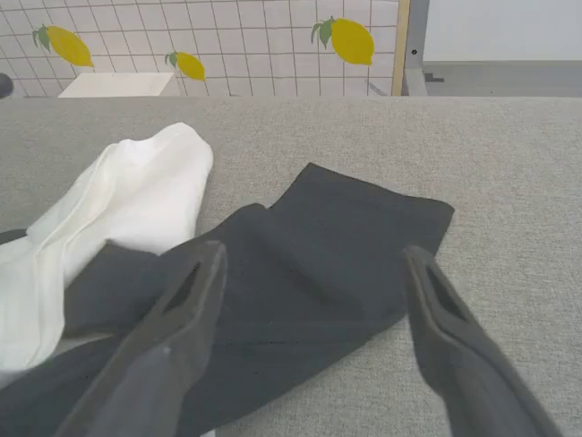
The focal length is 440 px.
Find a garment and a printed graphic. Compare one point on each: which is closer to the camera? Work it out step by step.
Garment: at (314, 299), depth ≈ 22.4 cm
Printed graphic: at (354, 46), depth ≈ 78.8 cm
Comparison: 22.4 < 78.8
Closer: garment
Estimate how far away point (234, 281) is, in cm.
23.2
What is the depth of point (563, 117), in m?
0.346
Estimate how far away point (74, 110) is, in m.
0.387
